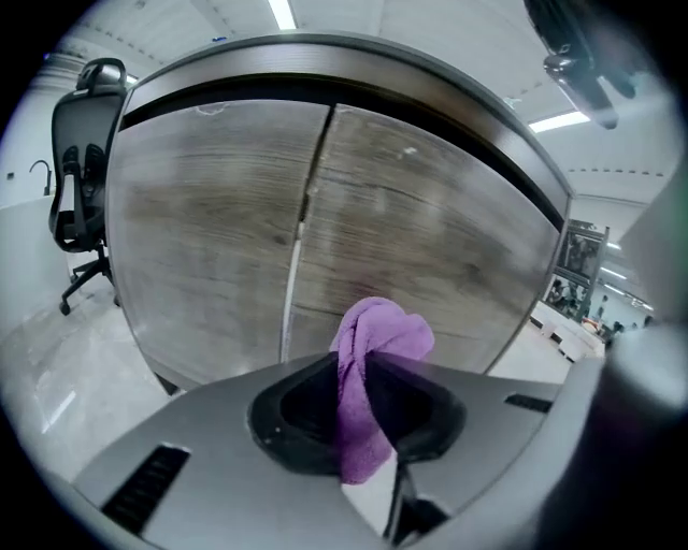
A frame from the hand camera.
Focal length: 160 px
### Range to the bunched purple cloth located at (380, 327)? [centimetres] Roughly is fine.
11 centimetres

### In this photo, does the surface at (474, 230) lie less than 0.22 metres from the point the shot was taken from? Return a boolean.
true

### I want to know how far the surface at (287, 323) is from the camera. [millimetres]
175 millimetres

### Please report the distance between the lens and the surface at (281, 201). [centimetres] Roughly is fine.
13 centimetres

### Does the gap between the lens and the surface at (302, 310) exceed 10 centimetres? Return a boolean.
true

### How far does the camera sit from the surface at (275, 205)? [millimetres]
131 millimetres

